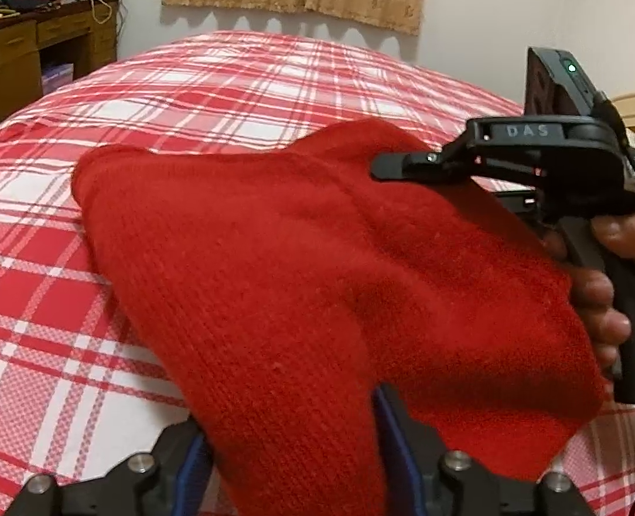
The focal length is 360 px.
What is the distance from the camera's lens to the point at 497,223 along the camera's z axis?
157 millimetres

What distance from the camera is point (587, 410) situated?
118 millimetres

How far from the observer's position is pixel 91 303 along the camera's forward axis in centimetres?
14.8

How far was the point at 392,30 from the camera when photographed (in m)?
1.750

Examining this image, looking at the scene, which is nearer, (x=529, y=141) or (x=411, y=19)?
(x=529, y=141)

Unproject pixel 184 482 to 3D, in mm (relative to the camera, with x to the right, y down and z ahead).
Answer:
(-31, 52, 67)

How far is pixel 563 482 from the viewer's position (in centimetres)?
5.8

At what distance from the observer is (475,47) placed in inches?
68.90

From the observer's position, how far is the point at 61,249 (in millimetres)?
169

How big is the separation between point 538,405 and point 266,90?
18.69 inches

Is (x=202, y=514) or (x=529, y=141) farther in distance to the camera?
(x=529, y=141)

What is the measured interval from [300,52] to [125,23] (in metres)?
1.723

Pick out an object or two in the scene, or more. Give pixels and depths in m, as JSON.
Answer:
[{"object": "red knit sweater", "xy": [305, 266], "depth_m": 0.121}]

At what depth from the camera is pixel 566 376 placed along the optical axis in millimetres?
118

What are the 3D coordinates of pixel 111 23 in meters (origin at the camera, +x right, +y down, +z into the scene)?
(-1.164, -1.446, 1.522)

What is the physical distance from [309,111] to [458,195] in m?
0.309

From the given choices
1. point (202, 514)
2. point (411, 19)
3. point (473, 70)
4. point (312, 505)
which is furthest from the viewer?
point (473, 70)

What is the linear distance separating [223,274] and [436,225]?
96mm
